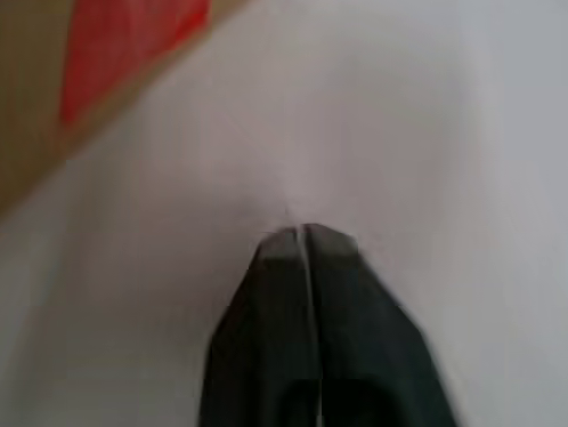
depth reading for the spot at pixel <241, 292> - 7 centimeters.
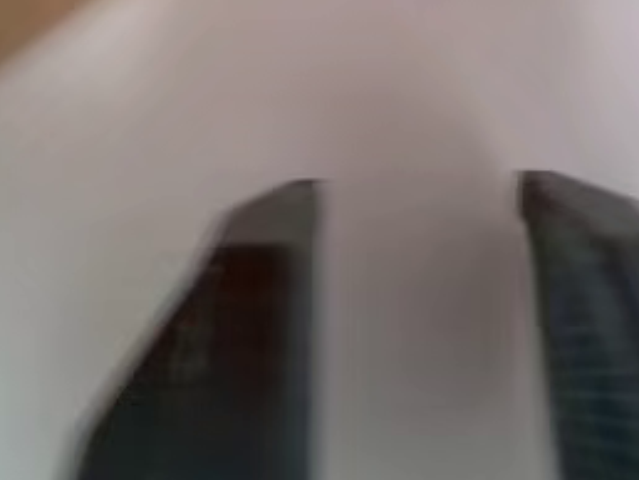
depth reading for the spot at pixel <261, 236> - 8 centimeters.
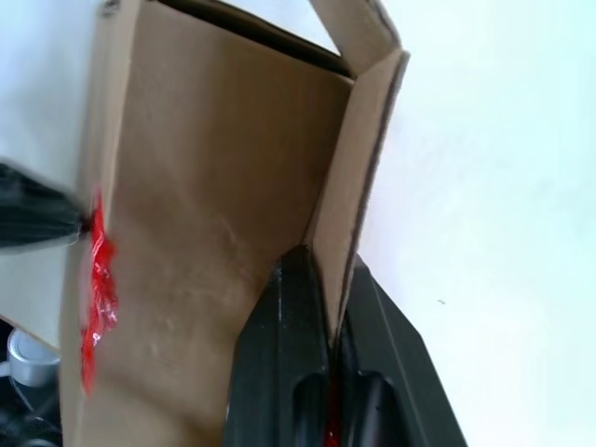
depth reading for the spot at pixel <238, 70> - 9 centimeters.
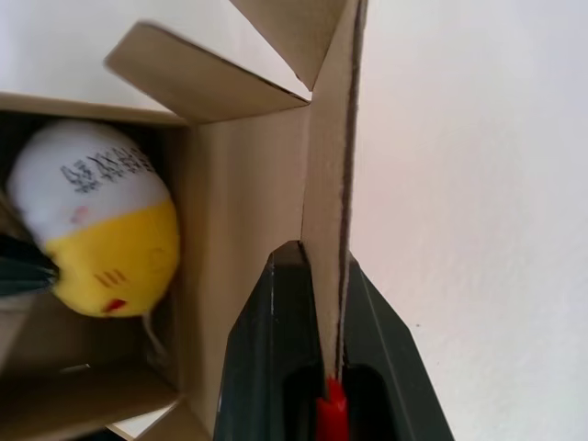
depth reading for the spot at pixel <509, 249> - 20 centimeters.
